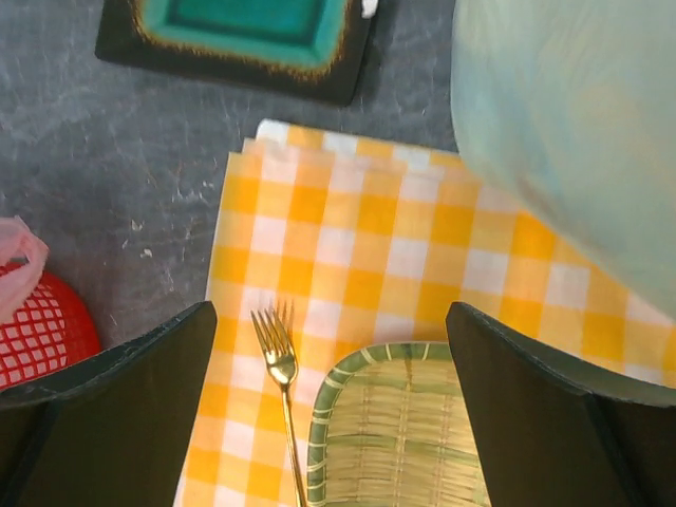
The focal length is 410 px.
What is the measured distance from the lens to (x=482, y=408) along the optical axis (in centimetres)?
11.7

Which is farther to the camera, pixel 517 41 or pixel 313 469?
pixel 313 469

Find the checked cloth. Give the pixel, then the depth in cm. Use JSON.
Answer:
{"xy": [423, 243], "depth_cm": 27.5}

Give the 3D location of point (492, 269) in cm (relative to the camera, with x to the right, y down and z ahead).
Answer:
(10.0, 1.0, 26.2)

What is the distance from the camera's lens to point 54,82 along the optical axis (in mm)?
356

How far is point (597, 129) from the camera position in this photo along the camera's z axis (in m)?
0.124

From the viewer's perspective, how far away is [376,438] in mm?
276

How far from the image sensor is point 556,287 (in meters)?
0.252

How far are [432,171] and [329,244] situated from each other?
0.086 metres

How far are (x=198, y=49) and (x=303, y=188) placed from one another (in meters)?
0.132

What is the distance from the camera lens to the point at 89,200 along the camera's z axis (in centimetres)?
34.8

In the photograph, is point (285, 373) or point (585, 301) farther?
point (285, 373)

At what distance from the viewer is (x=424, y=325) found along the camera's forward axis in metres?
0.271

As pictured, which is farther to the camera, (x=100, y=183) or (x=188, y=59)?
(x=100, y=183)

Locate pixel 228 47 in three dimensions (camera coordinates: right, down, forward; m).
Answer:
(-0.078, -0.152, 0.300)

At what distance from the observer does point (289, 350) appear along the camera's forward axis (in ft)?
0.982

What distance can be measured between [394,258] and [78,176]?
278 mm

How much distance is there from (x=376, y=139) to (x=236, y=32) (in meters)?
0.132
